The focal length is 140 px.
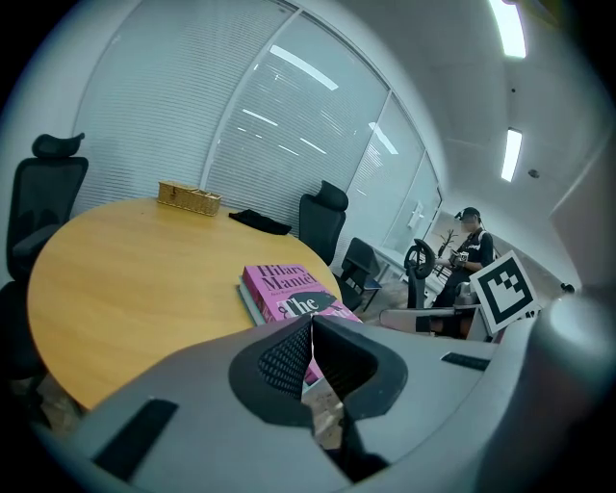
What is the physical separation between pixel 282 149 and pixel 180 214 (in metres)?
0.713

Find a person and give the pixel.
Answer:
[469, 245]

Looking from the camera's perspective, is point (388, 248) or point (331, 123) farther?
point (388, 248)

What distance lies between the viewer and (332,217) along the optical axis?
1.146 metres

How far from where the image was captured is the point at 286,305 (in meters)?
0.229

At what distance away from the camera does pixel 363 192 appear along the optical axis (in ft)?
4.389

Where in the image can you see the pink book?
(286, 288)

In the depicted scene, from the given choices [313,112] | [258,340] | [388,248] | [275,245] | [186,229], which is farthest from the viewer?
[388,248]

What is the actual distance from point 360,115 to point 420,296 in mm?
1364

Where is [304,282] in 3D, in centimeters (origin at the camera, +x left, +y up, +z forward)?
(0.9, -8.1, 31.5)

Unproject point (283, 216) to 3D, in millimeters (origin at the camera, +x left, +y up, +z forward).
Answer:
(190, 227, 1079)

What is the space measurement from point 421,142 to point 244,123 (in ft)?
6.987

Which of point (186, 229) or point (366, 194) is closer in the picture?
point (186, 229)

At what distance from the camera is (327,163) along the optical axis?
1032 mm

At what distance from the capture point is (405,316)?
138 mm

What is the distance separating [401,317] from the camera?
142mm

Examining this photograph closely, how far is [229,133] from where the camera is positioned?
651 millimetres

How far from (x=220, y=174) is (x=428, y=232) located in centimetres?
407.8

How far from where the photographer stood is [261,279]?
26.5 centimetres
